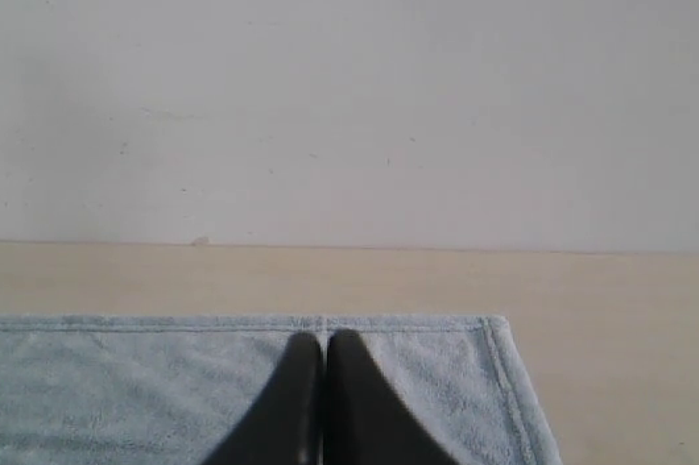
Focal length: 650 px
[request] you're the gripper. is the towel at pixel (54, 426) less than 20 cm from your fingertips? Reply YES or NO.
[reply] NO.
